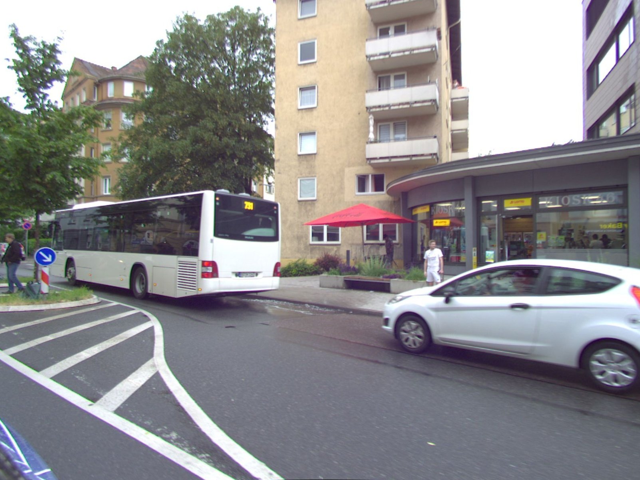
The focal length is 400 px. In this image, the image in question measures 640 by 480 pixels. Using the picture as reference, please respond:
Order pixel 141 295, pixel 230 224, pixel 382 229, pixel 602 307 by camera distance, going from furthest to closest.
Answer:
pixel 382 229, pixel 141 295, pixel 230 224, pixel 602 307

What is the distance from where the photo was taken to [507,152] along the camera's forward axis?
570 inches

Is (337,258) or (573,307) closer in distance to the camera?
(573,307)

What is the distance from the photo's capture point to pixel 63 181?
9.38 metres

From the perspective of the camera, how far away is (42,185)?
10.4 meters

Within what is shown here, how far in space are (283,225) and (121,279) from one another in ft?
18.2

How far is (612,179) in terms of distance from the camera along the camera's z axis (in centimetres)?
1234

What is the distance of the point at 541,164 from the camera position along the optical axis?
13.3m

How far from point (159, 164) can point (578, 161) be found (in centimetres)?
2276

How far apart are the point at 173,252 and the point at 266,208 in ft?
8.67

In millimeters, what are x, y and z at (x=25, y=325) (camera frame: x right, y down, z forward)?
(-5473, 1532, 7500)

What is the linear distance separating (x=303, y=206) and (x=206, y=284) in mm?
14965

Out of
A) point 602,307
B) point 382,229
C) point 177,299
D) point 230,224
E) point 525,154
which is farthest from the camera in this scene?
point 382,229

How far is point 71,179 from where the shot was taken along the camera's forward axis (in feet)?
32.6

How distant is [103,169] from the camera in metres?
11.1

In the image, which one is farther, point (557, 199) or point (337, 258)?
point (337, 258)

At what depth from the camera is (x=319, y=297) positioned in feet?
40.4

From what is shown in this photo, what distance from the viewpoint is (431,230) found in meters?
17.4

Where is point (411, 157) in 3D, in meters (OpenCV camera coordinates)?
(5.00, -4.42, 21.75)

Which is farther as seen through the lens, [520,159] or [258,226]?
[520,159]

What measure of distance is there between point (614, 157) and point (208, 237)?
1217cm

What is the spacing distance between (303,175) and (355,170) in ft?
10.6

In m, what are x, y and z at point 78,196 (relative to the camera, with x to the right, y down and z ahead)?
(-6.46, -1.14, 10.78)
